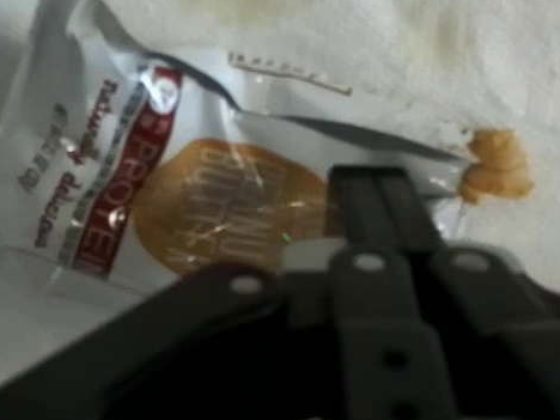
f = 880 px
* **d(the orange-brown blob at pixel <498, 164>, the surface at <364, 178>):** 3 centimetres.
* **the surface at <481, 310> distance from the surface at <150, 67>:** 7 centimetres.
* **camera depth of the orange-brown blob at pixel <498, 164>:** 18 centimetres.
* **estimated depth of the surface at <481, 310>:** 12 centimetres.
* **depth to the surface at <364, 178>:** 17 centimetres.
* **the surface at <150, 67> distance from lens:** 16 centimetres.
